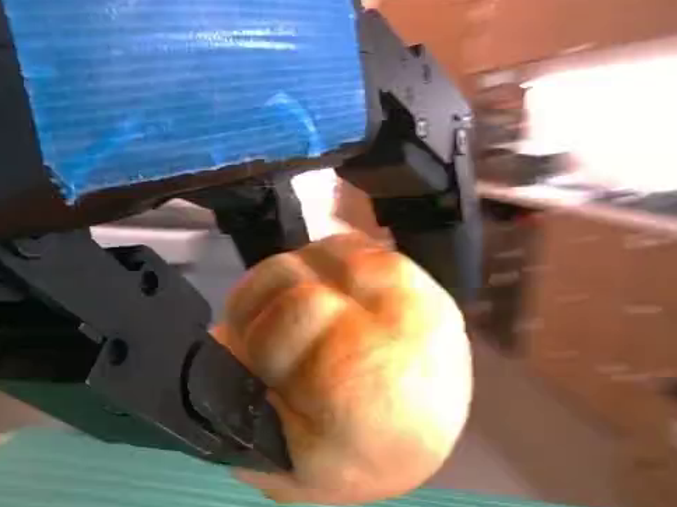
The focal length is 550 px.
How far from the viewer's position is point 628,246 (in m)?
1.985

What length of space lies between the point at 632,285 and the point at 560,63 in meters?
1.150

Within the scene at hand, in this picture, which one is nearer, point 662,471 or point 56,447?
point 56,447

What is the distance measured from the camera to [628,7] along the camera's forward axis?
206.9cm

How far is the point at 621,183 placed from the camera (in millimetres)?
2412

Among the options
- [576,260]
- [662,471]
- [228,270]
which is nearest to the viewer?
[228,270]

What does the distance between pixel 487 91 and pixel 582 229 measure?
3.972 feet

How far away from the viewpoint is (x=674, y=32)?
1.866 metres

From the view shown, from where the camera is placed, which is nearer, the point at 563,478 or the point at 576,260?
the point at 563,478

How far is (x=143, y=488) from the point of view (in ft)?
1.290

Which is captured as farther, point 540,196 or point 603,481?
point 540,196

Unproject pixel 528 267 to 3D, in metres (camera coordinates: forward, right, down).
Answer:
(2.505, 0.879, 0.064)

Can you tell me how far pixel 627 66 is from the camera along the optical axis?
7.780 feet

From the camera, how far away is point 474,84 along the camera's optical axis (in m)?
3.143

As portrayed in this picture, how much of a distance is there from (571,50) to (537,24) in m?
0.322

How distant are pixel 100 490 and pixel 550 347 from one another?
2.240m

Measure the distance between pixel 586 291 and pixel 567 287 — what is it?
0.107 meters

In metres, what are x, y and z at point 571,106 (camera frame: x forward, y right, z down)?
(2.696, 1.175, -0.741)

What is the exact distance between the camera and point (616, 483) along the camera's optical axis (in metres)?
1.615

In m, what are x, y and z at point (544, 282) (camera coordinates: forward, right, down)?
(2.385, 0.913, 0.130)

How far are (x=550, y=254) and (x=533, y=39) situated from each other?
1089 mm

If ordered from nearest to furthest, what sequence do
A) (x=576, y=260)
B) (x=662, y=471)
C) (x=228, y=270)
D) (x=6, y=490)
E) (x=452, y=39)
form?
(x=6, y=490)
(x=228, y=270)
(x=662, y=471)
(x=576, y=260)
(x=452, y=39)

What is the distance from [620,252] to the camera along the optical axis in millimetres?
2017
